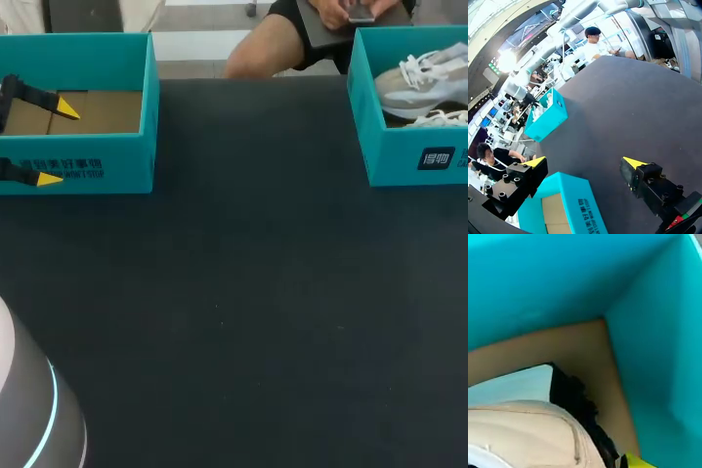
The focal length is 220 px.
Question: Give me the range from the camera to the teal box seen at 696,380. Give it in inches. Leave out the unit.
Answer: 4.0

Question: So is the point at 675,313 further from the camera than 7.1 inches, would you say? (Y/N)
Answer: N

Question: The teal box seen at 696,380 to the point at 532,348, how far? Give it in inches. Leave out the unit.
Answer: 5.5

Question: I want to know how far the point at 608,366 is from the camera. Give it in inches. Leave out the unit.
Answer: 8.0

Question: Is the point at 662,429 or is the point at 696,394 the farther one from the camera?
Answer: point at 662,429

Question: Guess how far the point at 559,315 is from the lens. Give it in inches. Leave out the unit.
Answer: 6.6

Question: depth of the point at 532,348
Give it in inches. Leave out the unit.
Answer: 7.5

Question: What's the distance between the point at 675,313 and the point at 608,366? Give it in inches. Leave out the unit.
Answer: 4.2

